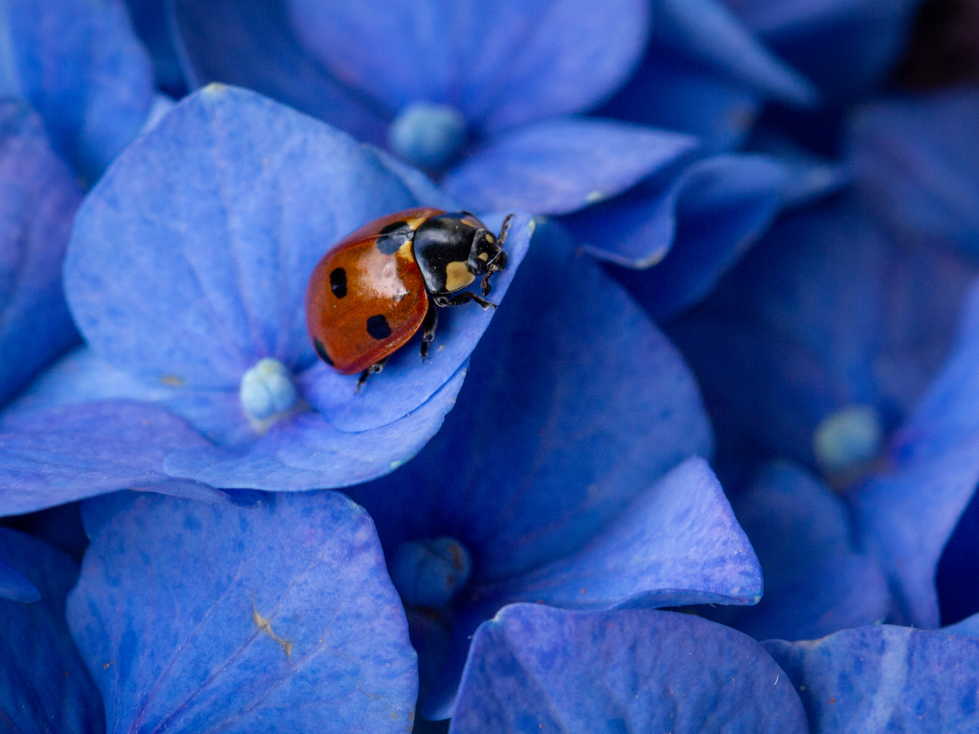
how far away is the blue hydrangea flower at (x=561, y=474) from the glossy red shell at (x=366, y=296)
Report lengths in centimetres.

About 1.0 centimetres.

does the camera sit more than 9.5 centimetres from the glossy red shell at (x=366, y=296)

no

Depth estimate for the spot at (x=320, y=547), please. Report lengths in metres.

Estimated at 0.047 metres.

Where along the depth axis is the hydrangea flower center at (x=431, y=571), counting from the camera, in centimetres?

Approximately 5.1 centimetres.

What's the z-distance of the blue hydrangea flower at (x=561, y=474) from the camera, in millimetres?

The camera is 53 millimetres from the blue hydrangea flower at (x=561, y=474).

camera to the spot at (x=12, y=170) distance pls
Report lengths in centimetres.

About 5.5 centimetres from the camera.

